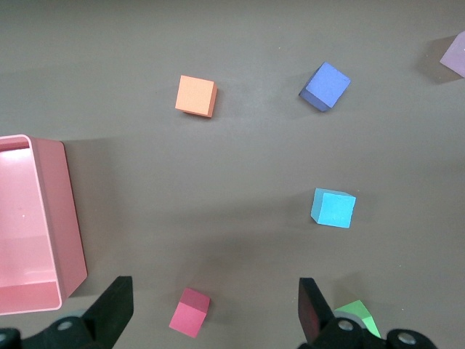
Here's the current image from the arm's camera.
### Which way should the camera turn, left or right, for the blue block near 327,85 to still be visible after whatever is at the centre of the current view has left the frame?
right

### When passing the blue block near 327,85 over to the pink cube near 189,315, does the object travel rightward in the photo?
no

